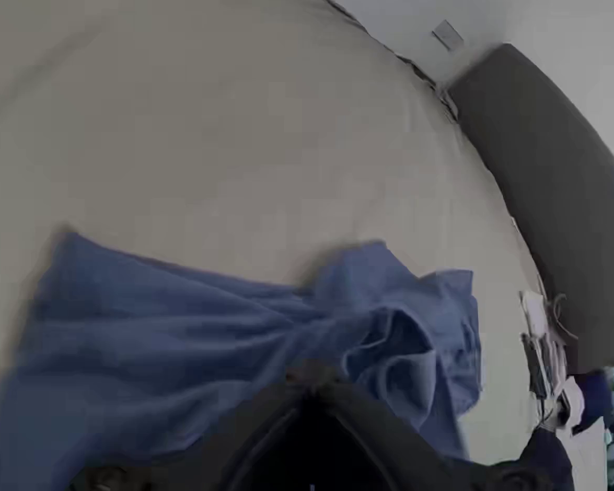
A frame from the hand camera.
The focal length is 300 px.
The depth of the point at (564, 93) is 34 in.
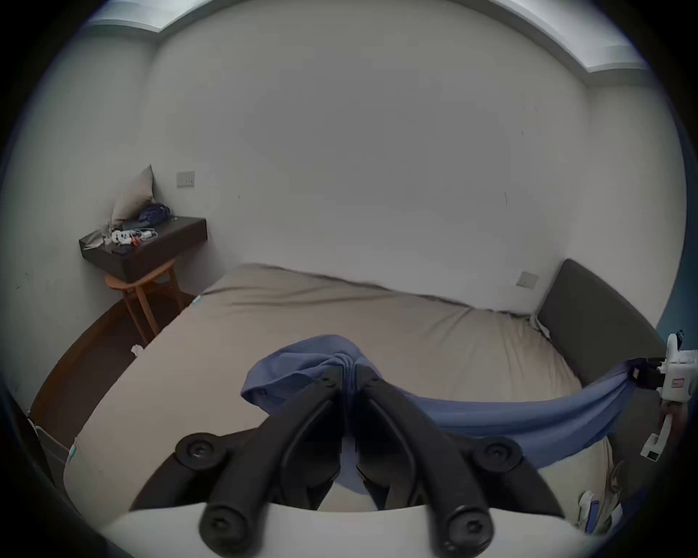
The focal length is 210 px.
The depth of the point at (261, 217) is 39 in.
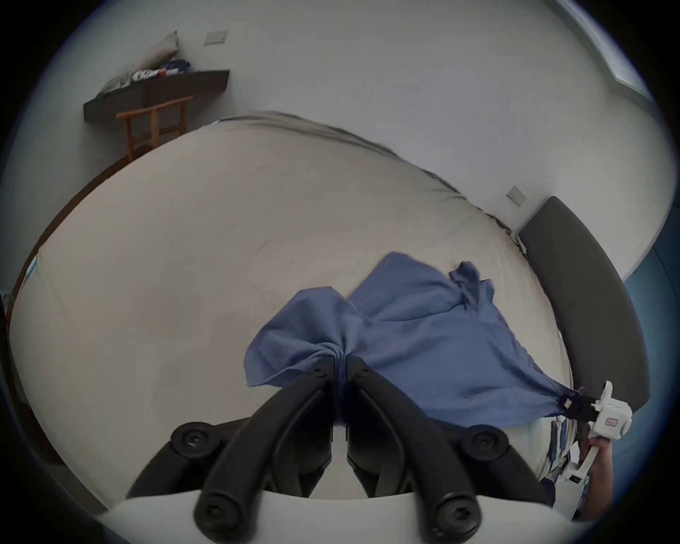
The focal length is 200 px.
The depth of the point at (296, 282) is 11 in.
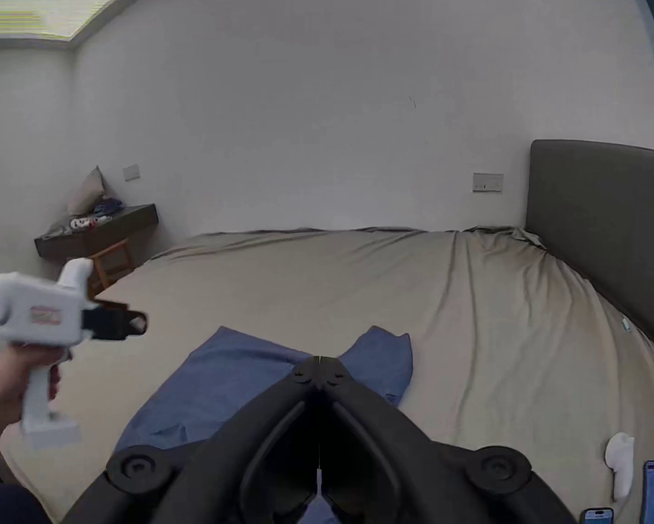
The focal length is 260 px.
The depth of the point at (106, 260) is 47 in.
